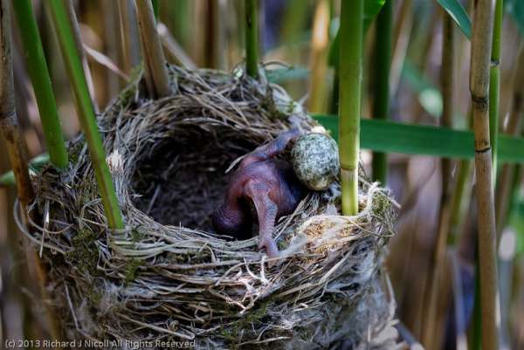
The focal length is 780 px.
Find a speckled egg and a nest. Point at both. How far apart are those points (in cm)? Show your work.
Speckled egg: at (315, 161), depth ≈ 23.5 cm
Nest: at (183, 239), depth ≈ 22.5 cm
Difference across the image ≈ 4.5 cm
Depth difference = 23.5 − 22.5 = 1.0 cm
Distance = √(difference across the image² + depth difference²) = √(4.5² + 1.0²) = 4.6 cm
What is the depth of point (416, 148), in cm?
24.2
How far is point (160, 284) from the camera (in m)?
0.215
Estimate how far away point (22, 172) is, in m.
0.227
